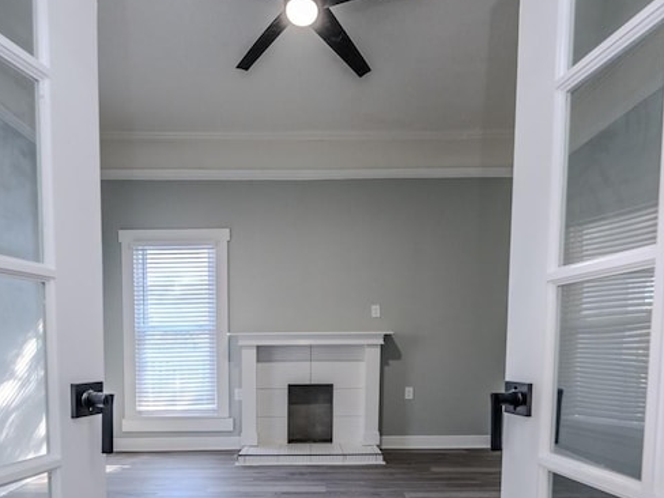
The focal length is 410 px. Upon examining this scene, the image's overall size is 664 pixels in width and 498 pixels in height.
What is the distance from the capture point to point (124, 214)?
3.66 metres

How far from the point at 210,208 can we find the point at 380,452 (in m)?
2.61

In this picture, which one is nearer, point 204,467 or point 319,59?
point 319,59

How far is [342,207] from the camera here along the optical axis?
3.86 meters

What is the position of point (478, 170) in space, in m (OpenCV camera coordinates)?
(1.32, -0.73, 3.89)

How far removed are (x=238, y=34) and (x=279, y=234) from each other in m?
1.84

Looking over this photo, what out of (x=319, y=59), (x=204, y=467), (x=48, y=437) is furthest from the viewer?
(x=204, y=467)

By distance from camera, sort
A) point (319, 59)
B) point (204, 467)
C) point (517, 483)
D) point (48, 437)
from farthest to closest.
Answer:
1. point (204, 467)
2. point (319, 59)
3. point (517, 483)
4. point (48, 437)

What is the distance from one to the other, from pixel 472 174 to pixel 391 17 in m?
1.95

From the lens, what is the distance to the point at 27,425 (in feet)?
2.51

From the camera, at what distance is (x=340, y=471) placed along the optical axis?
11.3ft

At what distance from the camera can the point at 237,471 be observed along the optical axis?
3.38m

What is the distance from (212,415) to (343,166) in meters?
2.55

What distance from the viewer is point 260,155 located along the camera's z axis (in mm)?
3692

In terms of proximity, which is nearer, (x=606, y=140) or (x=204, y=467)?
(x=606, y=140)

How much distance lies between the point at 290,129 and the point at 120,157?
1.57m

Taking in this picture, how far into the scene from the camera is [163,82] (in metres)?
2.83

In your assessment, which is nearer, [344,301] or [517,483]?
[517,483]

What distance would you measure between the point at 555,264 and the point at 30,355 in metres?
1.04

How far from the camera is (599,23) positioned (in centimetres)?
78

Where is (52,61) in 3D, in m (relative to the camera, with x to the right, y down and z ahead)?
(-0.56, -0.37, 0.76)

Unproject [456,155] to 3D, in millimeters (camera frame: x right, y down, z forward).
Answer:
(1132, -870, 3881)

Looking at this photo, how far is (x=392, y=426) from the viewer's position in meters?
3.96
